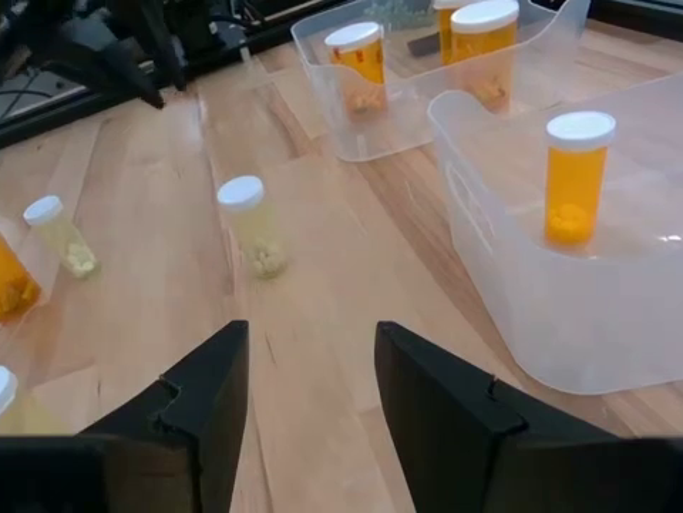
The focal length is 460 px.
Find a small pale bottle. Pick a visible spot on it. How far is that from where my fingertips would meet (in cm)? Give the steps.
Where the fingertips would meet: at (319, 338), depth ≈ 10.9 cm
Small pale bottle: at (44, 218), depth ≈ 31.8 cm
Ahead = object depth - fingertip depth = 31.8 - 10.9 = 20.9 cm
Right of the fingertips ≈ -17.0 cm
Down from the fingertips ≈ -4.7 cm
Total distance = √(ahead² + right² + down²) = √(20.9² + (-17.0)² + (-4.7)²) = 27.3 cm
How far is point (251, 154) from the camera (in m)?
0.43
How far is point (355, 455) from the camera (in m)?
0.19
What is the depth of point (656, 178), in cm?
25.6
